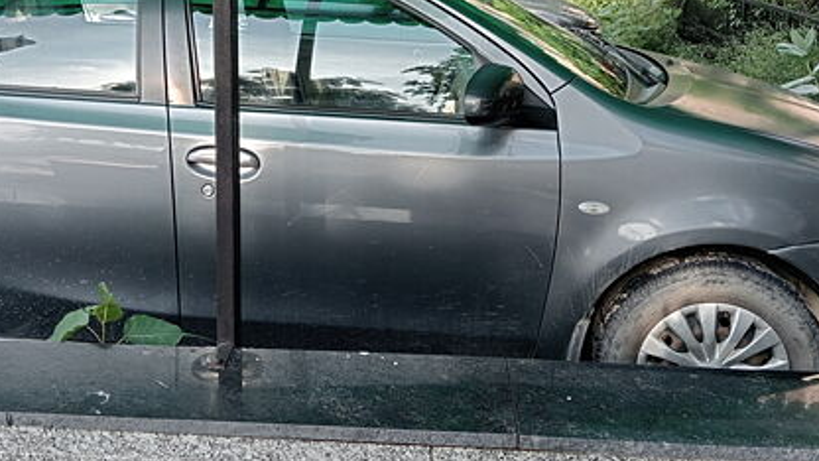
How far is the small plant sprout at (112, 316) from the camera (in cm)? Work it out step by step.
Edges: (55, 326), (188, 336)
Actual span ≈ 38.7 cm
Span in the image = √((188 − 55)² + (336 − 326)²) = 133 px
Focal length ≈ 1110 px
Distance = focal length × actual span / span in the image = 1110 × 38.7 / 133 = 323.0 cm
